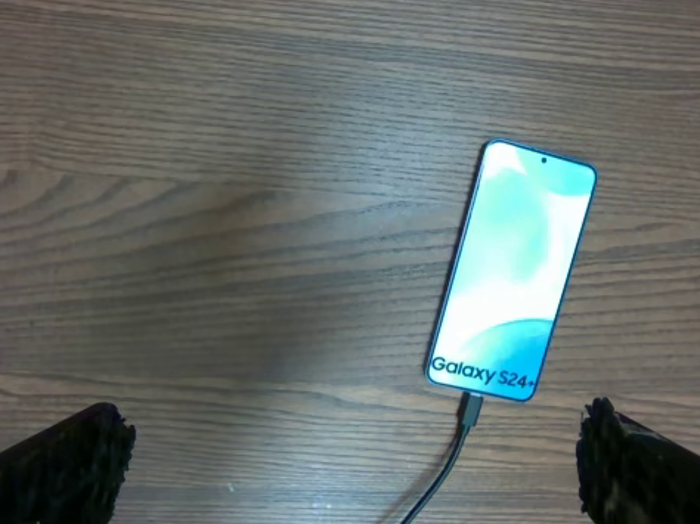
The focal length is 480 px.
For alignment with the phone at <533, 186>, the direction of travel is right.
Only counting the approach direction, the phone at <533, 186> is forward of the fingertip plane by 21.8 centimetres.
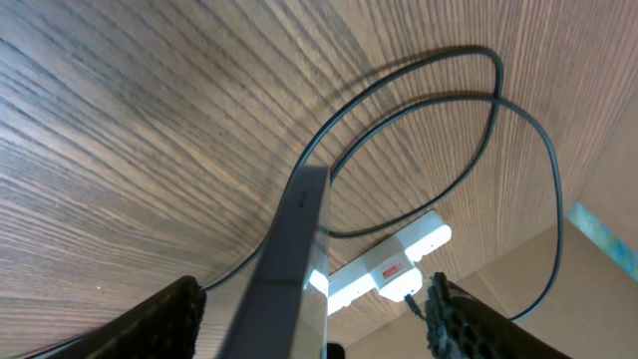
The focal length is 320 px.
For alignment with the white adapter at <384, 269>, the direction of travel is right.
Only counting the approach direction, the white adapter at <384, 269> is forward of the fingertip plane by 20.6 centimetres.
